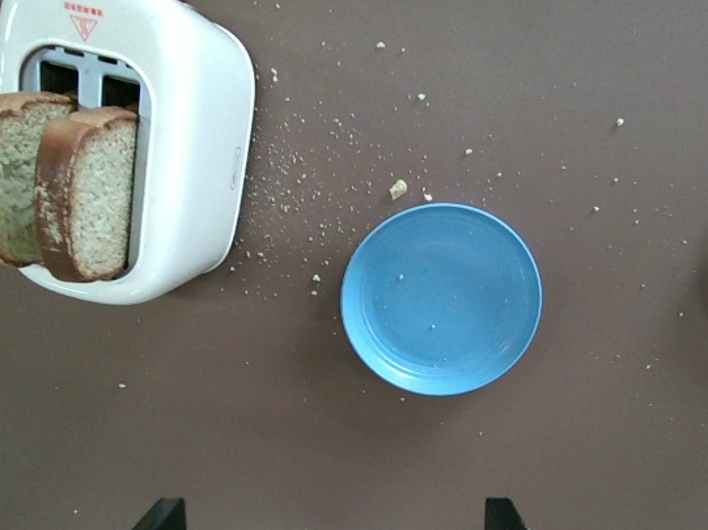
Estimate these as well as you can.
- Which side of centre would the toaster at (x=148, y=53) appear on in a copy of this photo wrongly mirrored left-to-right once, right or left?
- right
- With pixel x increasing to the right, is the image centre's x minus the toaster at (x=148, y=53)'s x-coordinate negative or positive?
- positive
